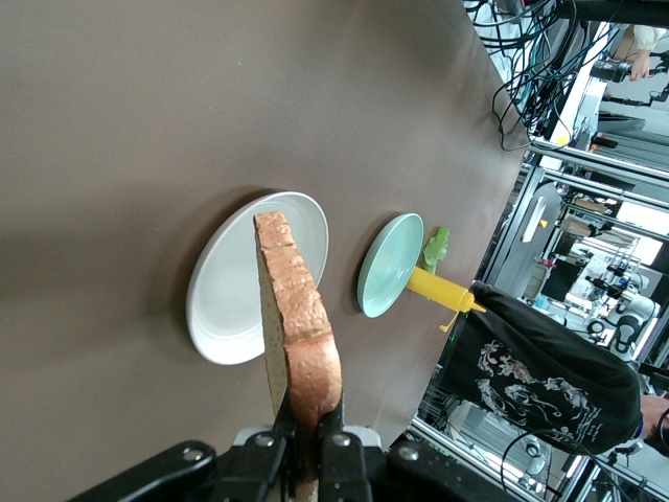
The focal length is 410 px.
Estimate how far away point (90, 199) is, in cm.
27.4
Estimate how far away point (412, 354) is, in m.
1.212
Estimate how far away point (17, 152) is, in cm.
23.0
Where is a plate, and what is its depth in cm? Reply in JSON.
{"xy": [391, 258], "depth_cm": 73.4}
